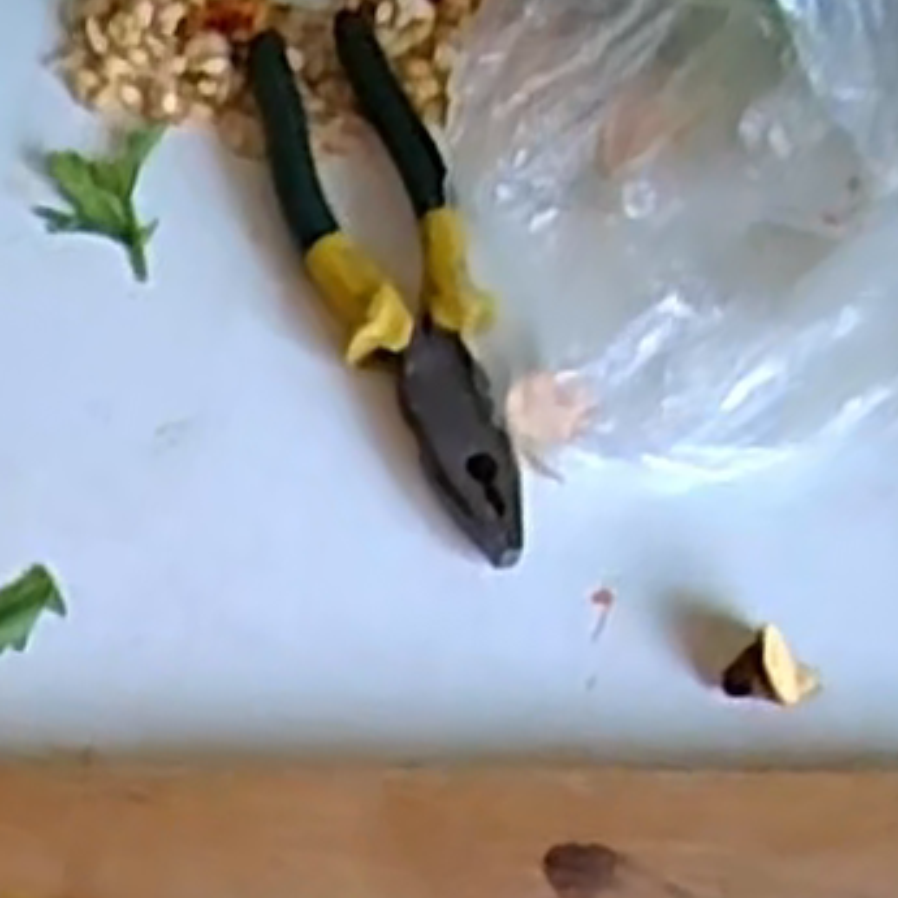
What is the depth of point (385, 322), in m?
0.602
